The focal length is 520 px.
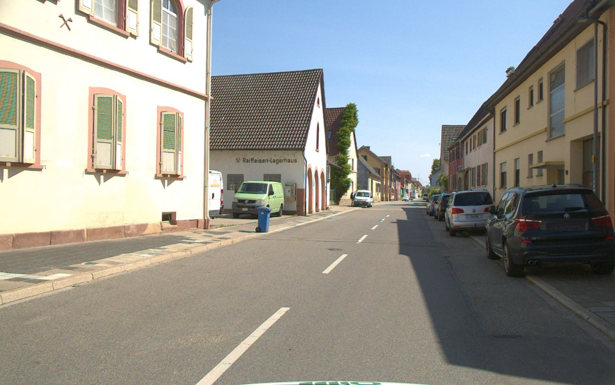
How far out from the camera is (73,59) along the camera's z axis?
1271 cm

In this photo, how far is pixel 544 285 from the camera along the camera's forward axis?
8.80 m

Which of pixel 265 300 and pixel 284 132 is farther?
pixel 284 132

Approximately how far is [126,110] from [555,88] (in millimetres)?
16072

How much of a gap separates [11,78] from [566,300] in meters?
11.2

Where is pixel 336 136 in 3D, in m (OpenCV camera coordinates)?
(2.69, -5.71, 58.96)

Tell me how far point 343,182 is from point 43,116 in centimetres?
4560

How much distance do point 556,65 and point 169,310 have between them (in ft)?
60.7

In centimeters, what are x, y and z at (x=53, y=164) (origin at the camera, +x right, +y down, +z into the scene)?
(-609, -56, 1213)

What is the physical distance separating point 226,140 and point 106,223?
67.1 ft

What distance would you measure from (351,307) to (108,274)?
15.4 feet

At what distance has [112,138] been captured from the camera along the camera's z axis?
13.7m

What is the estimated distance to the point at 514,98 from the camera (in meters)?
26.7

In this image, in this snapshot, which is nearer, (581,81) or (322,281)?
(322,281)

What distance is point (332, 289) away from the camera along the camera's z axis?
27.1ft

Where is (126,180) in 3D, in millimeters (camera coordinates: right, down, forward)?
(-5246, -245, 14576)

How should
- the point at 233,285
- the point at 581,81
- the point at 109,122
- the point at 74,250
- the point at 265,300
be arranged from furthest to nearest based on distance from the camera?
the point at 581,81 → the point at 109,122 → the point at 74,250 → the point at 233,285 → the point at 265,300

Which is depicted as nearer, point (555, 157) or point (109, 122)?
point (109, 122)

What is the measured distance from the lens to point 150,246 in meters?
12.8

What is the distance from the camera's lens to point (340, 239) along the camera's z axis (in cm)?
1705

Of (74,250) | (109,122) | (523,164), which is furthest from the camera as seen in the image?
(523,164)

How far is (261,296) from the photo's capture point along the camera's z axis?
7597 mm

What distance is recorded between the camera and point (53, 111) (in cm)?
1215
